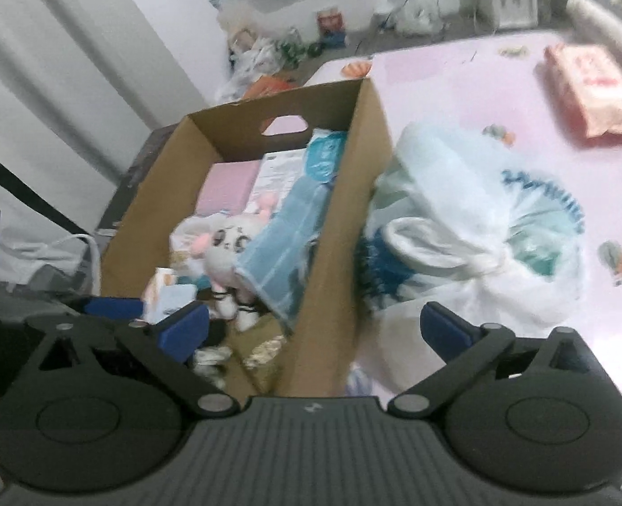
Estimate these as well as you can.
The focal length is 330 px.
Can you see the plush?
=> Yes
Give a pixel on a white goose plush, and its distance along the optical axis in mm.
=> White goose plush not found
